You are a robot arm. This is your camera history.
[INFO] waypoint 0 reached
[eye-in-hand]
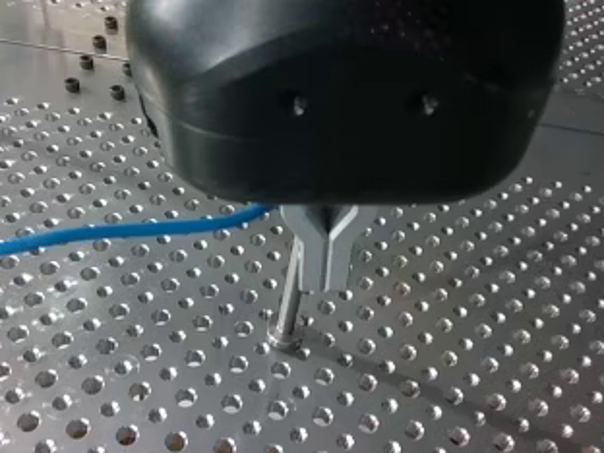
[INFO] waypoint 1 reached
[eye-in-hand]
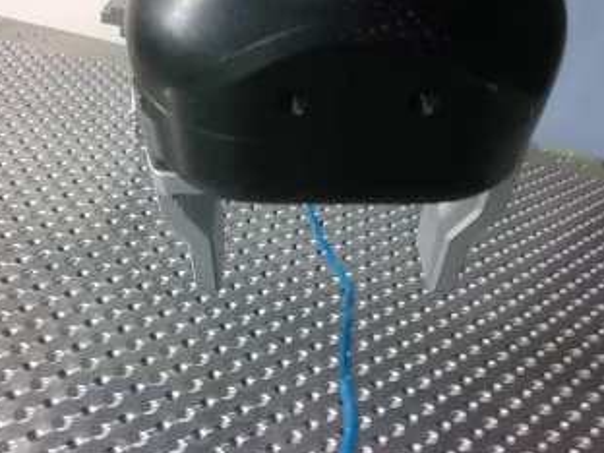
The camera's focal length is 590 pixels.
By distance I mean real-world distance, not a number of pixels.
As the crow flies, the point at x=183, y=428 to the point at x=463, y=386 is 18.3 cm.
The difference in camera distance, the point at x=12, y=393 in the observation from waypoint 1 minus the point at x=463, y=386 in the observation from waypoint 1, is -7.7 cm.
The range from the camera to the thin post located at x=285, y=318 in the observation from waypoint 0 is 26.7 cm.
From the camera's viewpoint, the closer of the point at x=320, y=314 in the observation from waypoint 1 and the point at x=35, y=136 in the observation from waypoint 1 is the point at x=320, y=314 in the observation from waypoint 1.
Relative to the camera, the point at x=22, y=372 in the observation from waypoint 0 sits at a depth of 24.9 cm.
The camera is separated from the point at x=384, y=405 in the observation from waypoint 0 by 26.7 cm.
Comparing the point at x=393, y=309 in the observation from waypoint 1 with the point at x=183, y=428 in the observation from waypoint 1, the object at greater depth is the point at x=393, y=309 in the observation from waypoint 1.
